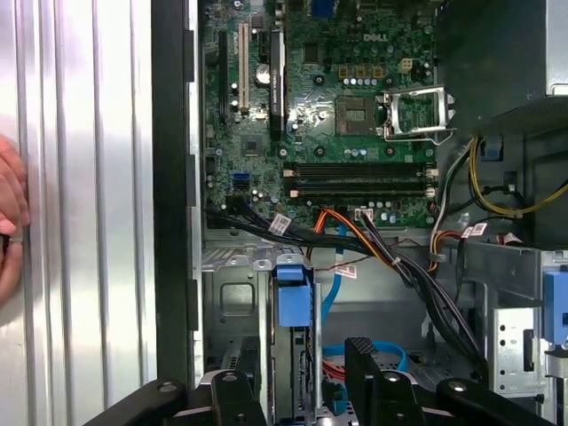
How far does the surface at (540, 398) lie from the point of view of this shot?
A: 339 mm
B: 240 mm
B
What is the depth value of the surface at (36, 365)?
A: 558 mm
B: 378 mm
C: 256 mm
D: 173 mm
B
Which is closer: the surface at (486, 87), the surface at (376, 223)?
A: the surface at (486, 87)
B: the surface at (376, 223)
A
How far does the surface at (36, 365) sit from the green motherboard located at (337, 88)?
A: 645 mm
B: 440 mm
B
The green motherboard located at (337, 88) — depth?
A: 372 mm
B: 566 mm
A
